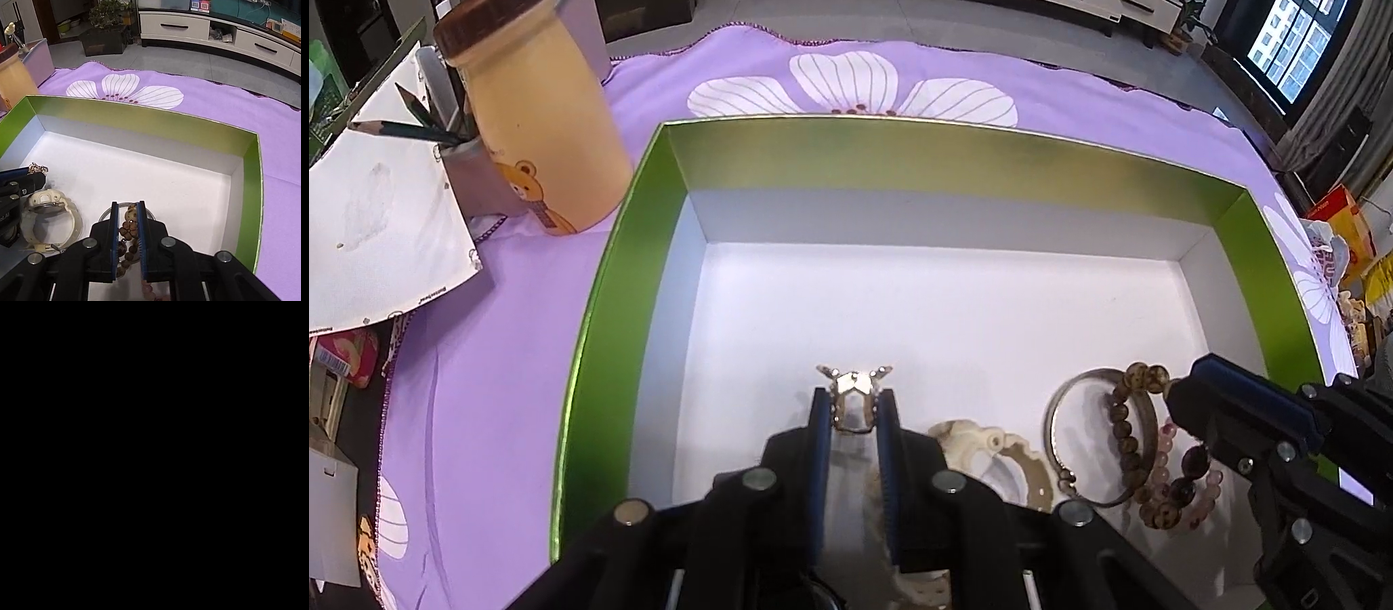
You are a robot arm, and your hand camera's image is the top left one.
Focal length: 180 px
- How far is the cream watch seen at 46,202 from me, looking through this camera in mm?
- around 141 mm
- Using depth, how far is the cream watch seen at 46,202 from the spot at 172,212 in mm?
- around 123 mm
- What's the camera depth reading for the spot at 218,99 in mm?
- around 297 mm
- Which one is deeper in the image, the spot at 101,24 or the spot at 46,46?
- the spot at 101,24
